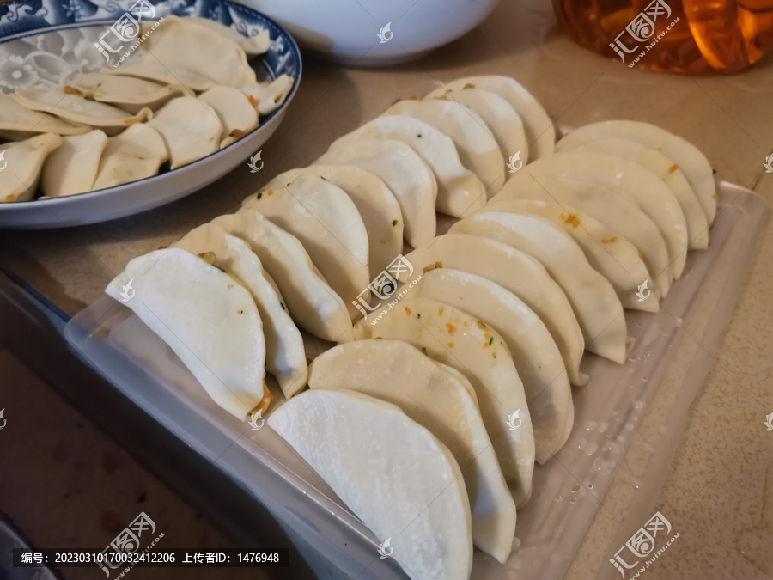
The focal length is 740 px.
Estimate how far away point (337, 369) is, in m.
0.273
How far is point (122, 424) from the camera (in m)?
0.291
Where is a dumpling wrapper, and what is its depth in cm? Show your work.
Location: (435, 416)
Opposite edges: (358, 342), (514, 534)
Apparent span = √((514 - 358)² + (534 - 342)²) = 247 px
Real span ≈ 8.5 cm
Depth = focal length × real span / apparent span = 740 × 8.5 / 247 = 25.5 cm
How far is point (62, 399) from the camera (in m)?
0.292
